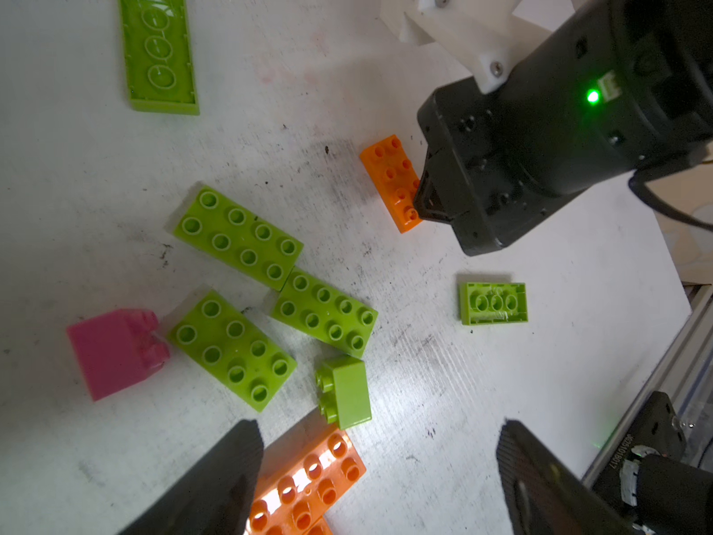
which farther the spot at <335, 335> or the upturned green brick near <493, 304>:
The upturned green brick near <493, 304>.
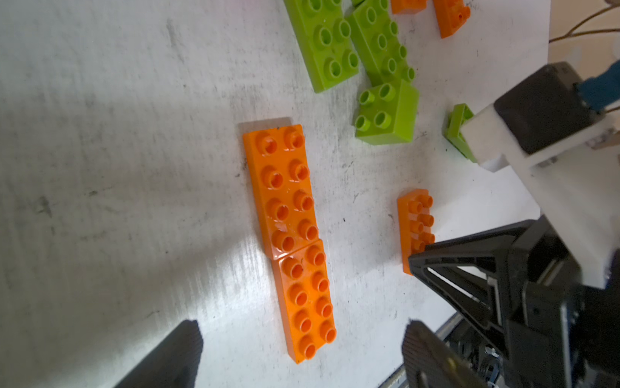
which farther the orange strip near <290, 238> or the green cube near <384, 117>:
The green cube.
